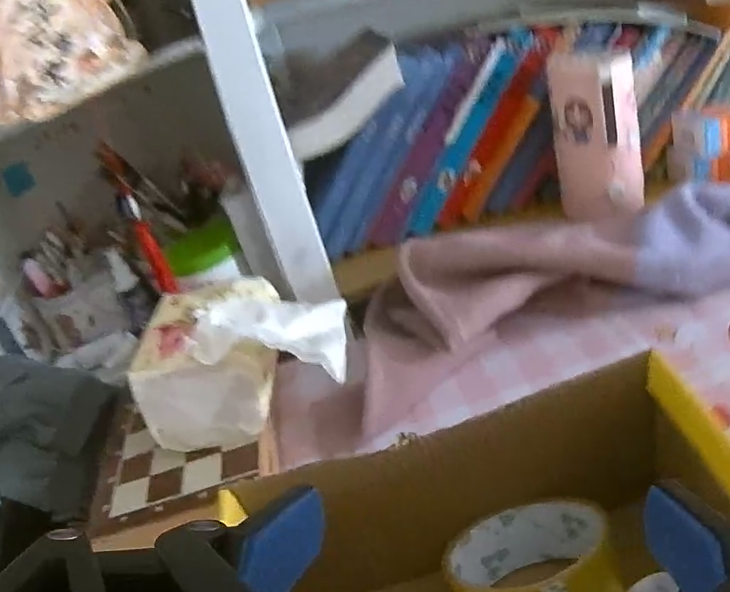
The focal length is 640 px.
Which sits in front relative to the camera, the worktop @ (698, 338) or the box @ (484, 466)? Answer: the box
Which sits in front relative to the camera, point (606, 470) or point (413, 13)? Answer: point (606, 470)
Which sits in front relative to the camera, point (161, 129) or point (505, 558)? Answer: point (505, 558)
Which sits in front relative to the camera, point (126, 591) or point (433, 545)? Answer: point (126, 591)
